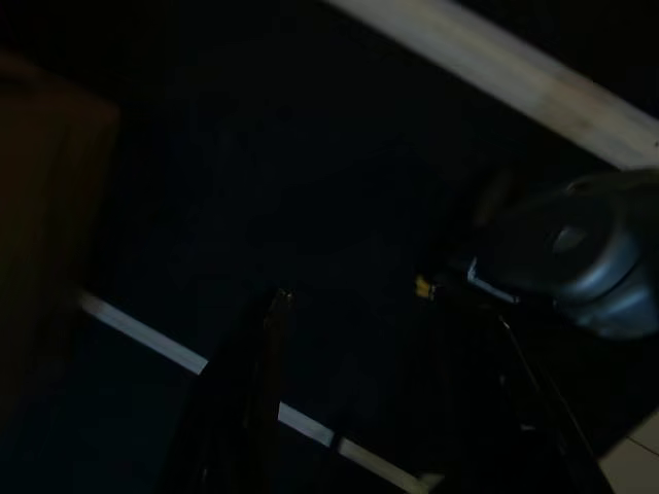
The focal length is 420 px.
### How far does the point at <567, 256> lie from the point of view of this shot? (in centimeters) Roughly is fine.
About 23 cm from the camera.

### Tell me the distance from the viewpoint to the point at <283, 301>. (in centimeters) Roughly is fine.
Somewhere near 10 cm.

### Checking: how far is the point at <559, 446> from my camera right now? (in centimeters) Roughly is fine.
6 cm from the camera.

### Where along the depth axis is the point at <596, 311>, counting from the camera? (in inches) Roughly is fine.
The camera is 9 in from the point at <596, 311>.

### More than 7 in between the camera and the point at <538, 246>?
yes

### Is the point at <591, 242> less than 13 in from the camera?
yes

